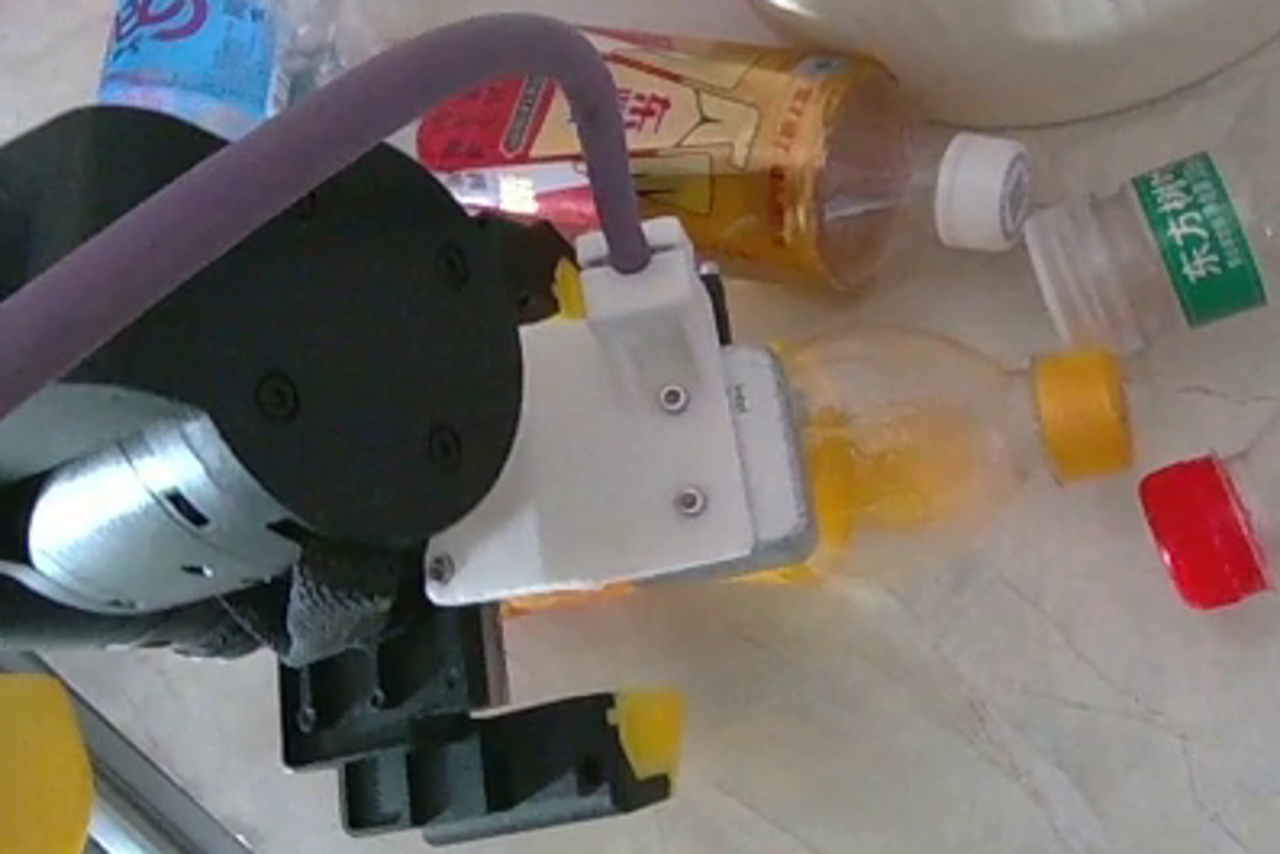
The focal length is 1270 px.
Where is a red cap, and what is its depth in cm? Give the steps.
Location: (1197, 514)
Opposite edges: (1175, 464), (1230, 601)
Size in pixels = sqrt((1230 - 1175)^2 + (601 - 464)^2) = 148 px
Real size ≈ 3.1 cm
Distance = focal length * real size / size in pixels = 1270 * 3.1 / 148 = 26.6 cm
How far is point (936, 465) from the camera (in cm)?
34.5
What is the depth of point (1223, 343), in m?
0.325
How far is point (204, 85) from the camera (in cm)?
47.1
